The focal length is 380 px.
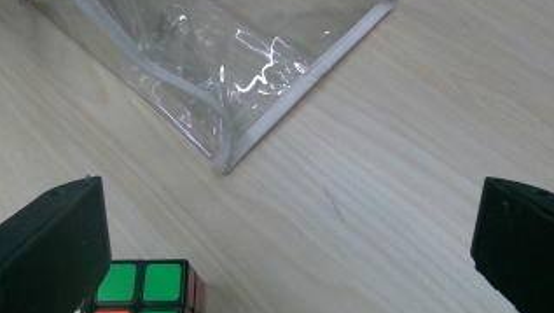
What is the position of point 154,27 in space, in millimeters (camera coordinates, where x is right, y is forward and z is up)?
(-97, 297, 102)

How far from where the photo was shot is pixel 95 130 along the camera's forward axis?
9.87 inches

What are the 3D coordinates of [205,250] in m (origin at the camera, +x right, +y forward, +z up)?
(-0.041, 0.213, -0.054)

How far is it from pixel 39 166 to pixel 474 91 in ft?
0.98

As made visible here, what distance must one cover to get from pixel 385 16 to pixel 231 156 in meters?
0.17

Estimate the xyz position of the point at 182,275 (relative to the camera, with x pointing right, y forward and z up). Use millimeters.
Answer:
(-38, 151, -48)

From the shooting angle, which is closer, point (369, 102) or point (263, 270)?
point (263, 270)

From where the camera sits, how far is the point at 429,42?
0.971 feet

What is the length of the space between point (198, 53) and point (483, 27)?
0.730 ft

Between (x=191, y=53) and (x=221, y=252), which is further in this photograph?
(x=191, y=53)

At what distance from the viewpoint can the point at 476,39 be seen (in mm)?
299

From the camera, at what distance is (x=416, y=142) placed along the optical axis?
25.1 cm

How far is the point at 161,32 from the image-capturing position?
29.4cm

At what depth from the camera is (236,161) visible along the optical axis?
0.24 m

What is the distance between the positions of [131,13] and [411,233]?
10.52 inches

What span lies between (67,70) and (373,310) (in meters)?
0.26

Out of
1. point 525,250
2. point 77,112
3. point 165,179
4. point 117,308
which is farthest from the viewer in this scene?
point 77,112

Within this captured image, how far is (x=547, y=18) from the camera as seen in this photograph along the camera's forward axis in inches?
12.31

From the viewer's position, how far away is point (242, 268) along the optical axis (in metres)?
0.21

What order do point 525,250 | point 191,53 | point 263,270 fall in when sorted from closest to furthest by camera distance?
1. point 525,250
2. point 263,270
3. point 191,53

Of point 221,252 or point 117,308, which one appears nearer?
point 117,308

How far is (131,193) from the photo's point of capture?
0.23 meters

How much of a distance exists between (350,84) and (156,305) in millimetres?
195
